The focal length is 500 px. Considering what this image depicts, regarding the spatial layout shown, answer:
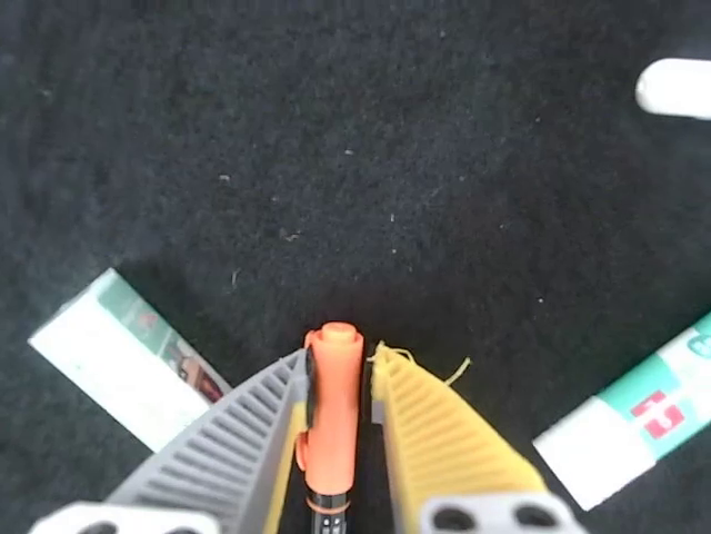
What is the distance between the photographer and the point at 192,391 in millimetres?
124

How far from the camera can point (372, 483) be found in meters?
0.151

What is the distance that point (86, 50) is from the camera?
0.345ft

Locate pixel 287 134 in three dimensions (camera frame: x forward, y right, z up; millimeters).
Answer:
(117, -13, 30)

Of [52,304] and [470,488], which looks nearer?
[470,488]

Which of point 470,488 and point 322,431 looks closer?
point 470,488

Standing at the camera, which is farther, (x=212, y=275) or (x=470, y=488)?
(x=212, y=275)

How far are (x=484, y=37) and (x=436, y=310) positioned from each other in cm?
6.8

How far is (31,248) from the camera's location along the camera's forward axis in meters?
0.115

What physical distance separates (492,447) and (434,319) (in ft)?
0.146

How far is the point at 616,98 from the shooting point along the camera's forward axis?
0.411ft

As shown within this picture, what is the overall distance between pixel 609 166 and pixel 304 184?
3.08 inches

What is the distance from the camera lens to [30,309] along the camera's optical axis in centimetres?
11.9

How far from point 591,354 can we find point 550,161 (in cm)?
6.0

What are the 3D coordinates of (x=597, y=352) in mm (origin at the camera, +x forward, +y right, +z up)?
(149, 74, -26)

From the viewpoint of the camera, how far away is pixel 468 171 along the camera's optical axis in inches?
4.93

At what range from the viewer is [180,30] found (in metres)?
0.107

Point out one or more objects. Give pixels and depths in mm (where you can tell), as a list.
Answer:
- marker [676, 87]
- glue stick [628, 414]
- pen [331, 392]: 126 mm
- small white-and-green block [120, 359]: 118 mm
